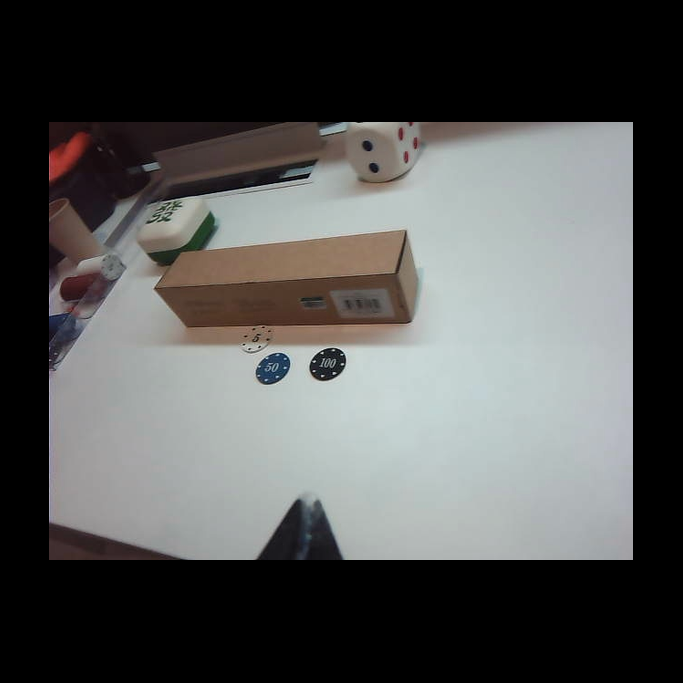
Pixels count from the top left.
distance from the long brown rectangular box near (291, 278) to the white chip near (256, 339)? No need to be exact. Just about 0.10 m.
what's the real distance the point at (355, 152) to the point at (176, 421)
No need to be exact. Straight line: 0.42 m.
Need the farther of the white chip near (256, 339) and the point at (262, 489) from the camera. The white chip near (256, 339).
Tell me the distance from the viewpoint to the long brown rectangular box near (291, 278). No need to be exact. The long brown rectangular box near (291, 278) sits about 0.41 m away.
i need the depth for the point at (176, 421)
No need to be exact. Somewhere near 0.43 m.
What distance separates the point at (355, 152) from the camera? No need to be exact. About 0.58 m from the camera.
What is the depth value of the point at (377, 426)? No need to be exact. The depth is 0.36 m.
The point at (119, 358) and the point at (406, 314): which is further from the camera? Looks like the point at (119, 358).
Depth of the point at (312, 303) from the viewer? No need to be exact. It's roughly 0.43 m from the lens.
